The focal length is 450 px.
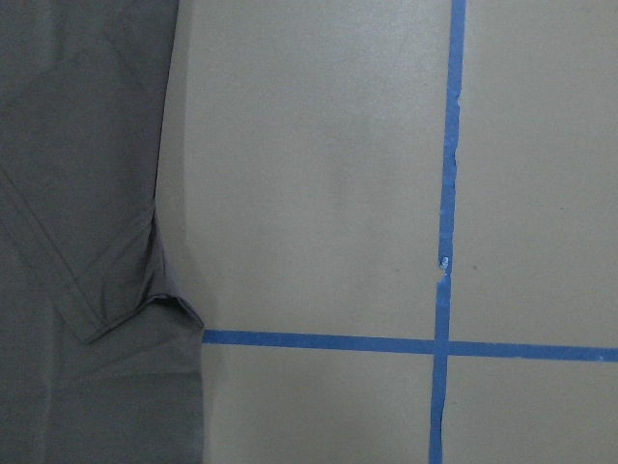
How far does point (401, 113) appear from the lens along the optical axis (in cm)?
31.5

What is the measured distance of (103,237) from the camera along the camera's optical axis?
0.309m

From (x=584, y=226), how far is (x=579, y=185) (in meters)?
0.029

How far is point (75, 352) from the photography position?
12.15 inches

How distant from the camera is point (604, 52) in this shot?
315 millimetres

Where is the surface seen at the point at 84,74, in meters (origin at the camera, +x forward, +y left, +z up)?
(0.315, 0.160, 0.110)

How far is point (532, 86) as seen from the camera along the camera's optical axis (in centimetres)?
31.4

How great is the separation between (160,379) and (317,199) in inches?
6.49

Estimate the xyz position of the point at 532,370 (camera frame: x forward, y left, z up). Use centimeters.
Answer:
(31.0, -15.5, -9.7)

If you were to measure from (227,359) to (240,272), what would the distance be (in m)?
0.061

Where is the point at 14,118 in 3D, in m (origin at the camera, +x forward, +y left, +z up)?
(0.314, 0.209, 0.079)

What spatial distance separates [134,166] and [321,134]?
0.434 ft

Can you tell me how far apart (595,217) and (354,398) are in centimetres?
21.0

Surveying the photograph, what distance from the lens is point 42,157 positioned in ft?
1.025

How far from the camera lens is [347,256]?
31.3 cm

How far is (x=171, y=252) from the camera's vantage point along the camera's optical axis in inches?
12.36

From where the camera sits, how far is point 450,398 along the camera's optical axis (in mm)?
310

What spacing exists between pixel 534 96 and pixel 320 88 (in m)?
0.151
